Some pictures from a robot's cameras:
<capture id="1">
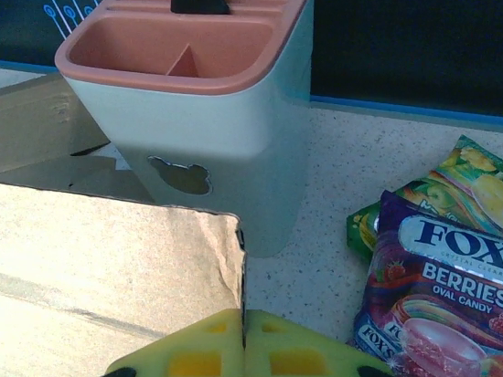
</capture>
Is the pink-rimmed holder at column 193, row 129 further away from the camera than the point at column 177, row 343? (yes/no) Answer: yes
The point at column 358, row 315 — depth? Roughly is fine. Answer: 10 inches
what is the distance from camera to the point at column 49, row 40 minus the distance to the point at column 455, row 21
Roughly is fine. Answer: 8 inches
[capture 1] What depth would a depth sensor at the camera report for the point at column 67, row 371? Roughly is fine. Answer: 6 inches
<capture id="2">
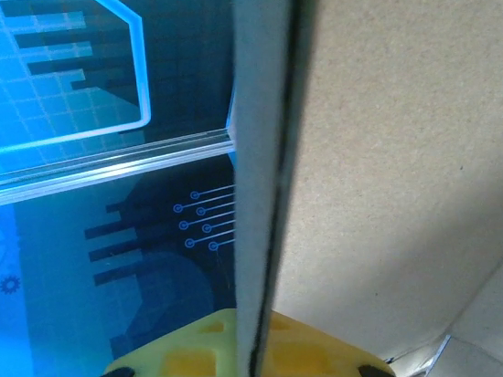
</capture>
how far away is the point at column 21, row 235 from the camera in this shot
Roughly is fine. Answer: 23 inches
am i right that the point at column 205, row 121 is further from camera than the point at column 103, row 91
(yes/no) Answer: yes
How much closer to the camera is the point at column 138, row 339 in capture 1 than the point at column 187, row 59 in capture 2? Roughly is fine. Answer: 17 inches
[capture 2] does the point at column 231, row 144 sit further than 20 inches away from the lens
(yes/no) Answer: yes
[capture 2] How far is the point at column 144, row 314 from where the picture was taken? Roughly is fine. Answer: 22 inches
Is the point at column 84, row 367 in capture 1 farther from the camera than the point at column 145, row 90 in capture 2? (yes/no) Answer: no
